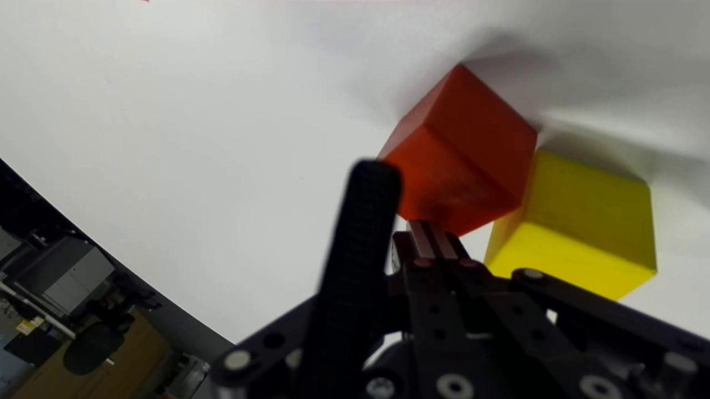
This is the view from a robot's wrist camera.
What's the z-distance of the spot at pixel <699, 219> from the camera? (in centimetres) Approx. 17.2 cm
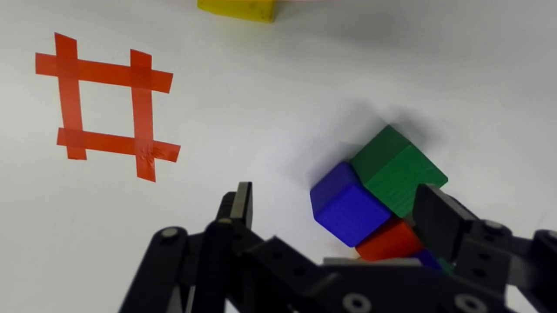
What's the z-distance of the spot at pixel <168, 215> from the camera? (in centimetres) Approx. 31.7 cm
